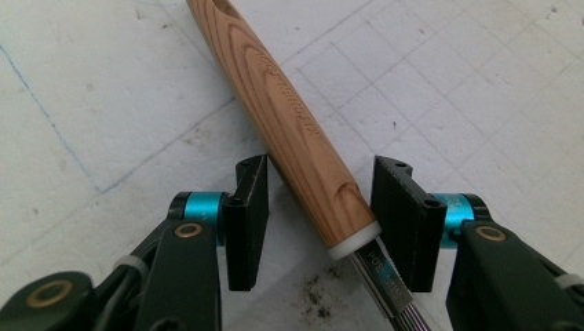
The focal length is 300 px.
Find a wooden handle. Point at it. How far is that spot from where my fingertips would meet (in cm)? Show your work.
Where the fingertips would meet: pixel (317, 185), depth ≈ 11.4 cm
Wooden handle: pixel (309, 163), depth ≈ 8.0 cm
Forward = object depth − fingertip depth = 8.0 − 11.4 = -3.4 cm
Right of the fingertips ≈ -0.5 cm
Down from the fingertips ≈ -0.8 cm
Distance = √(forward² + right² + down²) = √((-3.4)² + (-0.5)² + (-0.8)²) = 3.5 cm
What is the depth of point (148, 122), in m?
0.12
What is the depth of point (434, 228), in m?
0.07
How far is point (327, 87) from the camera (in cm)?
12.2
